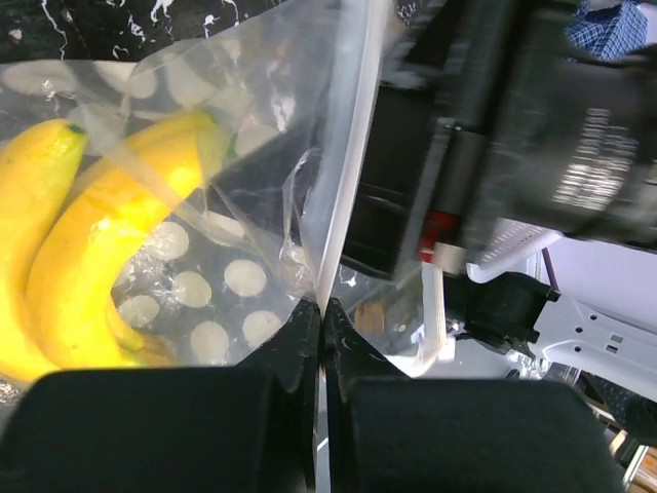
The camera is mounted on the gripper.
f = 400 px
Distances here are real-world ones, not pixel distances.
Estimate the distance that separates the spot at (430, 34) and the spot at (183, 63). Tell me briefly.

Straight-line distance, the spot at (430, 34) to the spot at (183, 63): 20.5cm.

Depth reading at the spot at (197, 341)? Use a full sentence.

The distance between the camera and the spot at (197, 341) comes out to 32.3cm.

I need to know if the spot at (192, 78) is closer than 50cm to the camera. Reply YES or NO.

YES

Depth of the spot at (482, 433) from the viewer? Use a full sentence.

The distance between the lens and the spot at (482, 433) is 3.2cm.

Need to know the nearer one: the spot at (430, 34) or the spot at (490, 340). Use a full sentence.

From the camera's viewpoint, the closer of the spot at (430, 34) and the spot at (490, 340) is the spot at (430, 34).

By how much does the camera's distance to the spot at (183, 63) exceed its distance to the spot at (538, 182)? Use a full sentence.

Taking the spot at (538, 182) as the reference, the spot at (183, 63) is farther away by 14.0cm.

